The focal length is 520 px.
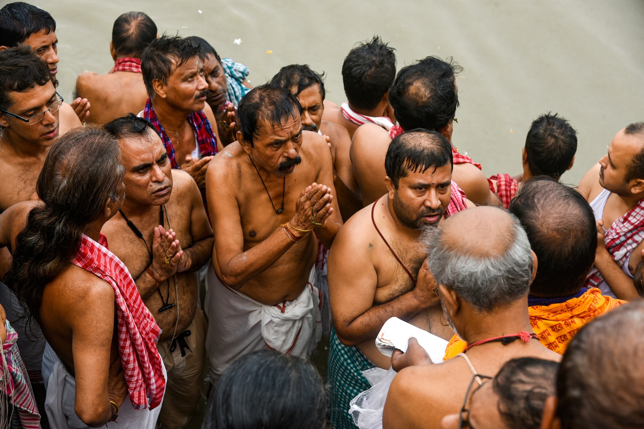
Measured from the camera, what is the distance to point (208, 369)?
13.5ft

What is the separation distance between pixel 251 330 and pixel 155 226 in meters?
0.97

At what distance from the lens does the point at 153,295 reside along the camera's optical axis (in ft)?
9.70

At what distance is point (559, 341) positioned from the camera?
2.15 metres

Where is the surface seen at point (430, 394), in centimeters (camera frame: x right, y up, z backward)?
(36, -60, -172)

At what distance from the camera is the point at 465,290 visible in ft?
5.87

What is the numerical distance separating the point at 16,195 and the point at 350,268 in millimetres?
1939

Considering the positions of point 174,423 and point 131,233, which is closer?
point 131,233

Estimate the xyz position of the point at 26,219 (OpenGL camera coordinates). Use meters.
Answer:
(-1.31, -0.02, -2.30)

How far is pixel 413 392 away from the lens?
1.76 meters

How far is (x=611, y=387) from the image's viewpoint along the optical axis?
101 cm

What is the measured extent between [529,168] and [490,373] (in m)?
2.34

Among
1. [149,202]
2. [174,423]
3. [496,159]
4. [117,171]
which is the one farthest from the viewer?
[496,159]

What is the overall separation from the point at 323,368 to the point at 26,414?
2200mm

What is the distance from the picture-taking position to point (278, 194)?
125 inches

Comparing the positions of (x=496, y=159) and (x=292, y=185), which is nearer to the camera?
(x=292, y=185)

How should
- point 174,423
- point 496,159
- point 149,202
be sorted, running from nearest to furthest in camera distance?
point 149,202 < point 174,423 < point 496,159

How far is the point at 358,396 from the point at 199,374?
53.9 inches

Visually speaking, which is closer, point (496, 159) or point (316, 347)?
point (316, 347)

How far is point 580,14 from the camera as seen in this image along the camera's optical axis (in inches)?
264

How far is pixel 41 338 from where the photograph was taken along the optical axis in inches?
123

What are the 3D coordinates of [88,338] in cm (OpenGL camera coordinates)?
(-94, -50, -210)

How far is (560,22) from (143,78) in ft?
17.9
